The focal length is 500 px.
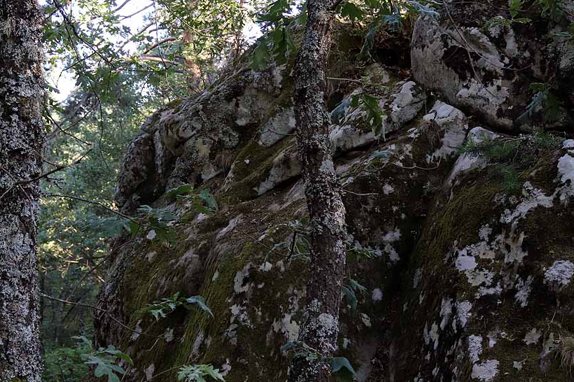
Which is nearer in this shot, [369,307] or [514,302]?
[514,302]

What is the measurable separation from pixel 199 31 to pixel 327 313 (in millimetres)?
4616

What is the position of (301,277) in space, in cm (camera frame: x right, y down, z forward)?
(12, 72, 418)

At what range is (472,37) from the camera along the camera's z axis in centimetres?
504

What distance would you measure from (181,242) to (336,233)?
3.53 meters

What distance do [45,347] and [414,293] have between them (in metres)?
11.9

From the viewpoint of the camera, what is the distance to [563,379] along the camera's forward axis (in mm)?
2802

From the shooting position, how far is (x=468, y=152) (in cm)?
435

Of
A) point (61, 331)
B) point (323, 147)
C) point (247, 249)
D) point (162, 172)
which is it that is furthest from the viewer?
point (61, 331)

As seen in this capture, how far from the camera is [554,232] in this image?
341 cm

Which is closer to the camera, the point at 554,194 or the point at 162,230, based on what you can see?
the point at 162,230

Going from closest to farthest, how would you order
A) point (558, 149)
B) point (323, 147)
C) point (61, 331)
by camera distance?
1. point (323, 147)
2. point (558, 149)
3. point (61, 331)

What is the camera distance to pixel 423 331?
3672mm

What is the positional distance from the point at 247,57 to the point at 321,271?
17.4 feet

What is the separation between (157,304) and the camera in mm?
3225

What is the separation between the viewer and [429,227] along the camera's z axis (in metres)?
4.30

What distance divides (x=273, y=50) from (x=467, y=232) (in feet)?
6.41

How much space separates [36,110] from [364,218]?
2.82 m

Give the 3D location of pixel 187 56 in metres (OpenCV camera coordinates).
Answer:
(-1.90, -2.57, 9.54)

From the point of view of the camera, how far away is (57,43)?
487 cm

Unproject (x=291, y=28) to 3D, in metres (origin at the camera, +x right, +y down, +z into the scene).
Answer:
(0.02, -0.99, 3.07)

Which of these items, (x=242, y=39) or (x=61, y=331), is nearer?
(x=242, y=39)

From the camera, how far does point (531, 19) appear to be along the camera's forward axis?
488 centimetres
